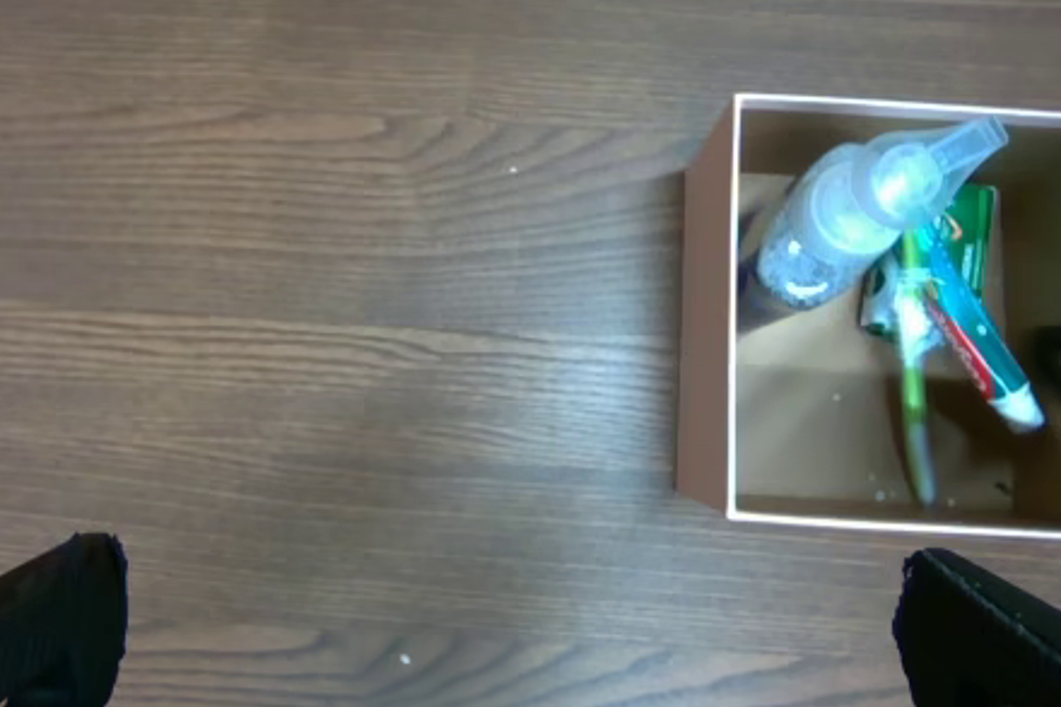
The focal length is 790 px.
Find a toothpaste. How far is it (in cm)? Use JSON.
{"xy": [965, 324], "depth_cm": 39.2}
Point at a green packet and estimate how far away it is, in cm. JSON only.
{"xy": [965, 223], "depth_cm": 41.8}
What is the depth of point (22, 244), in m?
0.44
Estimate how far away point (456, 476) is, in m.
0.42
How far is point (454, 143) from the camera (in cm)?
45.4
